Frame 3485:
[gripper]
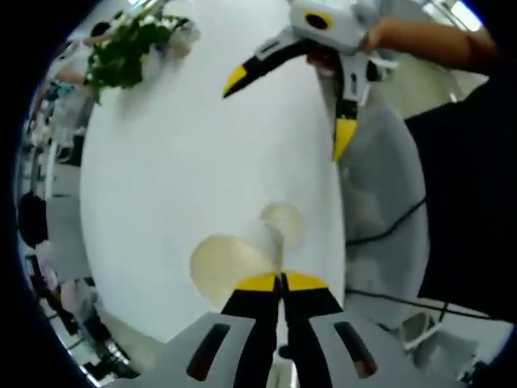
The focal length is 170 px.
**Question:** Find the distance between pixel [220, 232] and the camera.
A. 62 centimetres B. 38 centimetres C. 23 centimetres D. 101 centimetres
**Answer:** B.

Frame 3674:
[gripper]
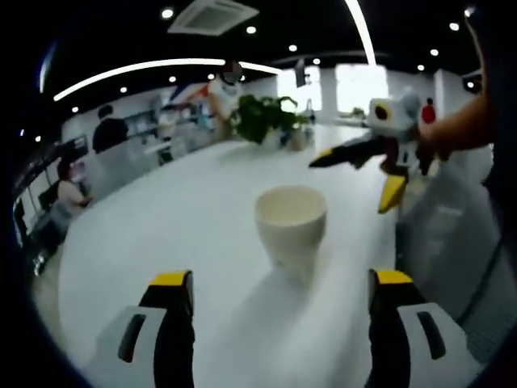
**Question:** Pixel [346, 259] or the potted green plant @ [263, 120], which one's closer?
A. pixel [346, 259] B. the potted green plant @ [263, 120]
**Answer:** A.

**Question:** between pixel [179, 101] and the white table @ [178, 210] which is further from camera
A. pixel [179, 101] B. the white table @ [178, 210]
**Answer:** A.

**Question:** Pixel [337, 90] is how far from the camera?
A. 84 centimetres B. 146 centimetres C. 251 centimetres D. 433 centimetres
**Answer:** D.

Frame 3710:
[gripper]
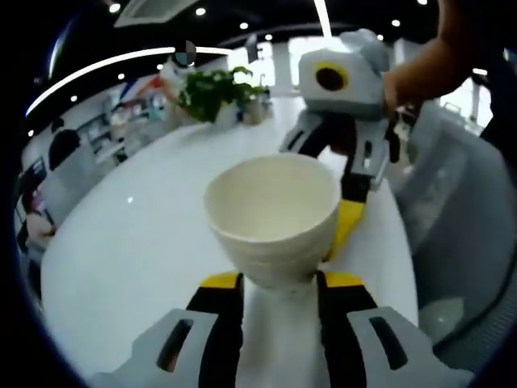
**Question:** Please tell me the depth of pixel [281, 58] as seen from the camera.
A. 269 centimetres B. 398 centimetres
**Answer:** B.

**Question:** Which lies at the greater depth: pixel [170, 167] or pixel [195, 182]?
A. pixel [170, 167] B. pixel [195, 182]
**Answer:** A.

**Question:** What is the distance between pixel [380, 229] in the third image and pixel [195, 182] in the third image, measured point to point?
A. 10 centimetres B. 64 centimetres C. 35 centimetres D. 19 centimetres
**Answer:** C.

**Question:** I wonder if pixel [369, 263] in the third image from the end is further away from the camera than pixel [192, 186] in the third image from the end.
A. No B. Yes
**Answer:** A.

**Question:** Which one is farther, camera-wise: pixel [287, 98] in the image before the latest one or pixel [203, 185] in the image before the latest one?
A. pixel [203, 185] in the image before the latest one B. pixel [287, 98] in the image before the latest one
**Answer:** B.

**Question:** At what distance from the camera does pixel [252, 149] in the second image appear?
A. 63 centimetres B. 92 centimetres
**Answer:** B.

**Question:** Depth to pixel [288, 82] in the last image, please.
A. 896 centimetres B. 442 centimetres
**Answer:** B.

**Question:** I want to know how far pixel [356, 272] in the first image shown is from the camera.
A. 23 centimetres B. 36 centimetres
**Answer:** B.

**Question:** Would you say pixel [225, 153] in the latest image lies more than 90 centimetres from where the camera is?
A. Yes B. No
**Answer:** B.

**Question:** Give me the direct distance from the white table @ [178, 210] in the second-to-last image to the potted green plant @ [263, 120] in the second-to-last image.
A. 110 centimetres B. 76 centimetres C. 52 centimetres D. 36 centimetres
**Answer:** C.

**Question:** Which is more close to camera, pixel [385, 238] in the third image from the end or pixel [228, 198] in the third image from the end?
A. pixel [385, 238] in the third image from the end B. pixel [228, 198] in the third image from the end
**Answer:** A.

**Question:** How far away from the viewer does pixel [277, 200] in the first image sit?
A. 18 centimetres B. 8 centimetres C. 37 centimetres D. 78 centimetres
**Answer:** C.

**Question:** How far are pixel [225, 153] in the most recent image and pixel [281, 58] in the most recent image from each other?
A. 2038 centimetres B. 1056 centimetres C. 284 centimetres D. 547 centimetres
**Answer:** D.

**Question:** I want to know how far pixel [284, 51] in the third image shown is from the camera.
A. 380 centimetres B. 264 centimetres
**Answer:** A.

